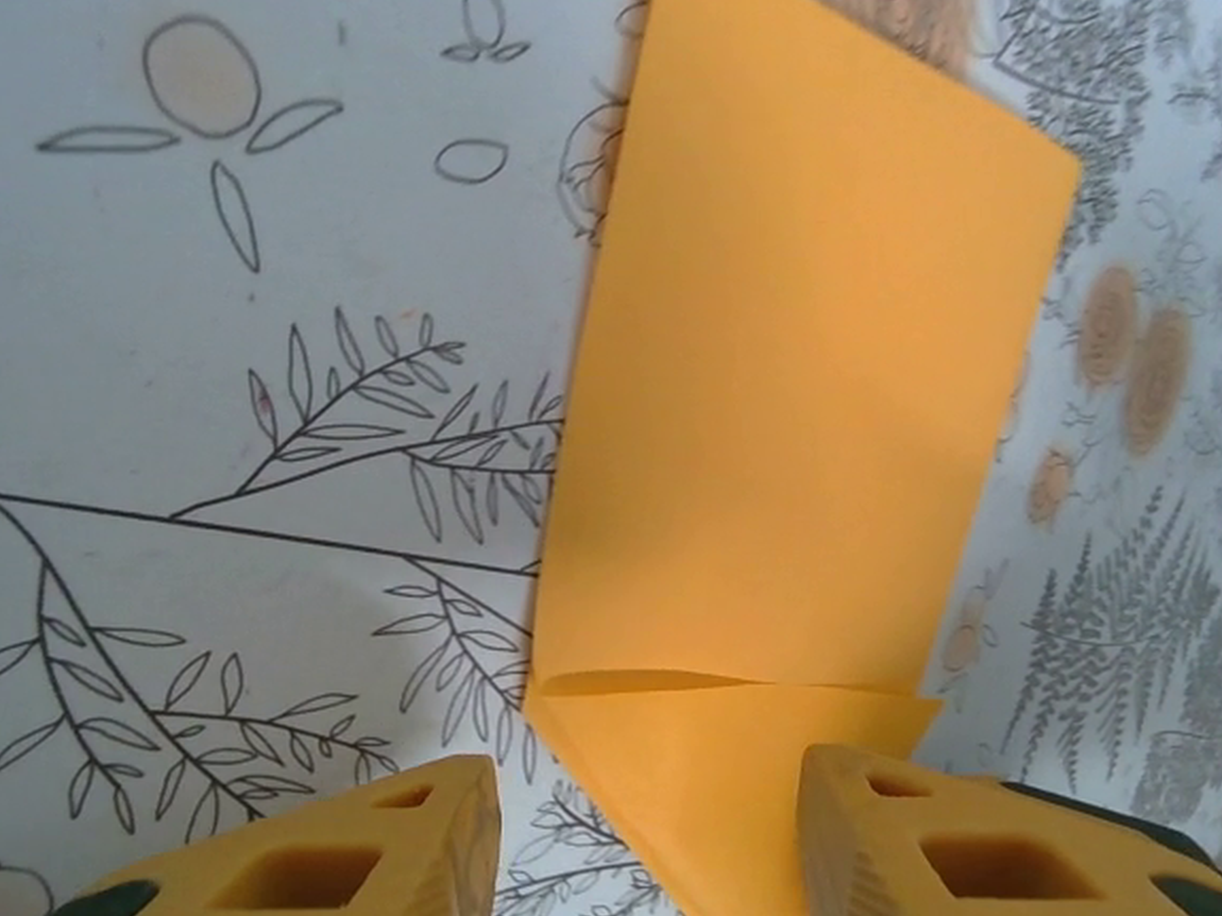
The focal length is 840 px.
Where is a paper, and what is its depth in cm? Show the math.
Position in the image: (832, 239)
Edges: (654, 867), (878, 40)
Size in the image = √((878 − 654)² + (867 − 40)²) = 857 px
True size ≈ 13.2 cm
Distance = focal length × true size / size in the image = 840 × 13.2 / 857 = 12.9 cm
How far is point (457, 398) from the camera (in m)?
0.093
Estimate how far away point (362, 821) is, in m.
0.074
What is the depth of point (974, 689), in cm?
19.5
